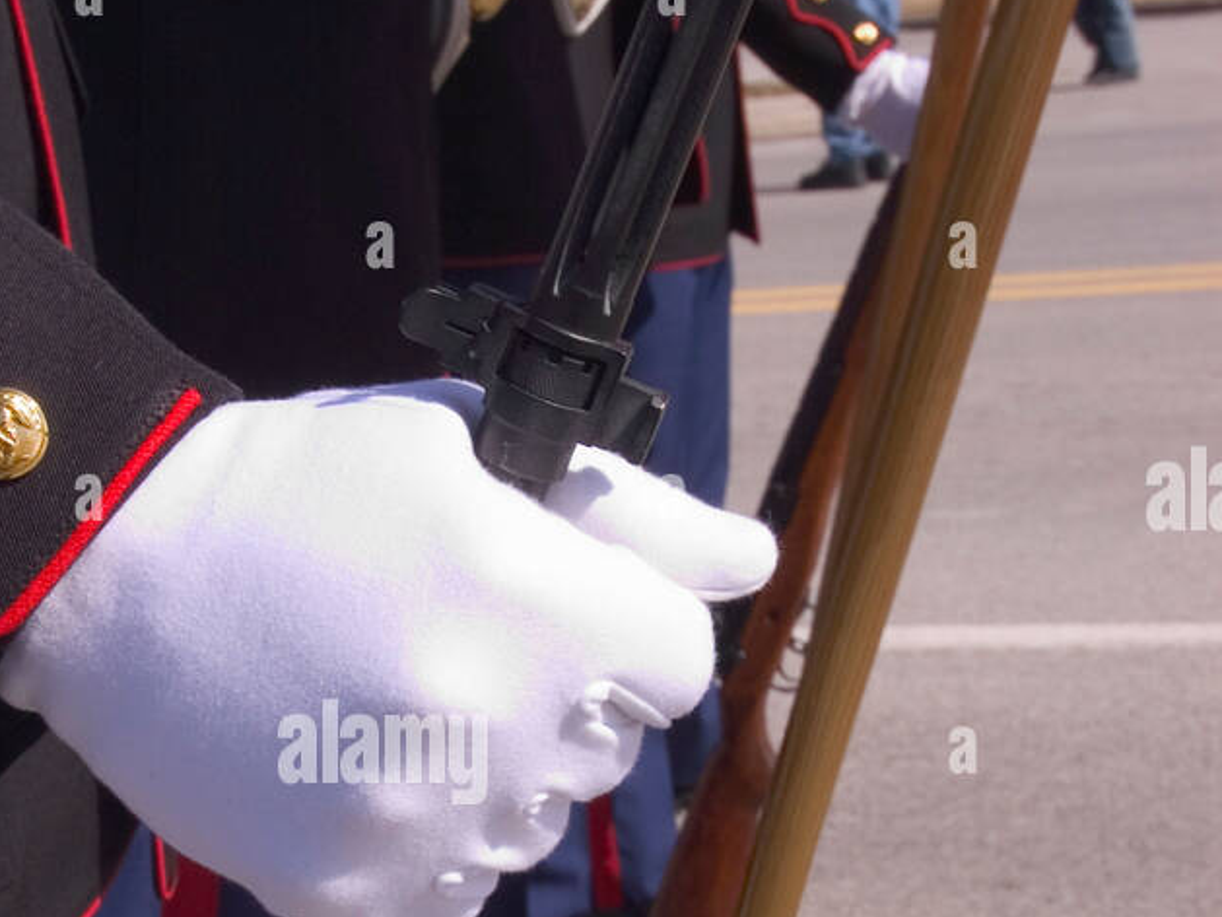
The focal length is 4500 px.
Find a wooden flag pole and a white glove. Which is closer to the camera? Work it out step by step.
Wooden flag pole: at (851, 640), depth ≈ 177.8 cm
White glove: at (375, 649), depth ≈ 119.5 cm
Comparison: 119.5 < 177.8
Closer to the camera: white glove
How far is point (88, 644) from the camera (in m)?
1.22
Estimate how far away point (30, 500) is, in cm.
122.4
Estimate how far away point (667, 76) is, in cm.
124.0
